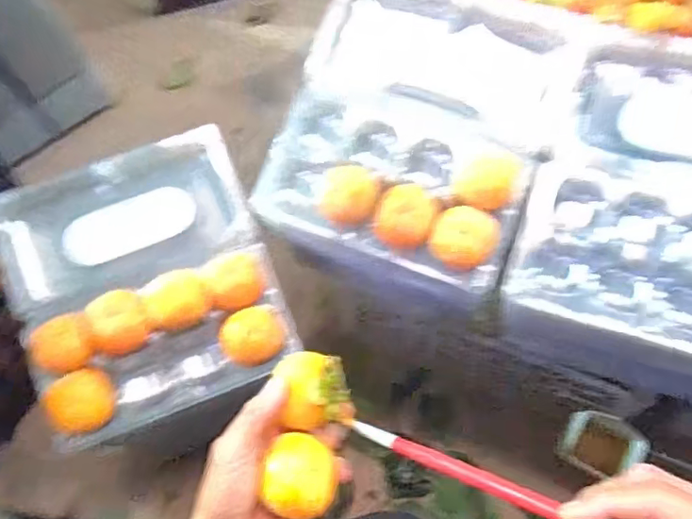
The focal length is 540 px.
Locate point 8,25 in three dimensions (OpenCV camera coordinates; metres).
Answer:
(-0.600, -0.411, 1.044)

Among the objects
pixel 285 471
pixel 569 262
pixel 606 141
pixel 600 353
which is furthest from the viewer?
pixel 600 353

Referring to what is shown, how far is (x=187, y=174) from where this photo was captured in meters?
0.653

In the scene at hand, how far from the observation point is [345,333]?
82.7cm

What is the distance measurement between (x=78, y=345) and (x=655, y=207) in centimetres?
58.1

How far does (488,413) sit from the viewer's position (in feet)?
2.583

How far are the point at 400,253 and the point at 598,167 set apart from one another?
0.219 m

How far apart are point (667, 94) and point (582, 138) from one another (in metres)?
0.099

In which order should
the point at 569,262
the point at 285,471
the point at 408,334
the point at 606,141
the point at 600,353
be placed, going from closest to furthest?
the point at 285,471 < the point at 569,262 < the point at 606,141 < the point at 600,353 < the point at 408,334

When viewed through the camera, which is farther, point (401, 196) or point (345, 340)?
point (345, 340)

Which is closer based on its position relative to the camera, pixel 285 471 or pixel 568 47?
pixel 285 471

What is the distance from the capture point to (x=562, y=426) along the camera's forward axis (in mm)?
740

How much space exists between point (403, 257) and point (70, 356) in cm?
34.8

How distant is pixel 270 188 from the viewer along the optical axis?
0.611 m

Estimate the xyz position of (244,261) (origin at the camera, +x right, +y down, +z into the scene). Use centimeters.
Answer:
(-10.8, 0.4, 59.4)

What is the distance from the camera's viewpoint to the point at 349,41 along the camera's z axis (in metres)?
0.616

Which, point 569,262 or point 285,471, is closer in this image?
point 285,471

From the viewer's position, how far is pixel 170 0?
1.323 m

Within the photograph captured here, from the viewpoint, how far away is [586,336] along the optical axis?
0.727 metres

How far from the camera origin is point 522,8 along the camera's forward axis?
0.585 metres

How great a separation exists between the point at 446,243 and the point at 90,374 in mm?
381

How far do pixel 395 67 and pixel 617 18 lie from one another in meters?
0.389

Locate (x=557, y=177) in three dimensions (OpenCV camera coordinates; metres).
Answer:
(0.210, -0.079, 0.537)
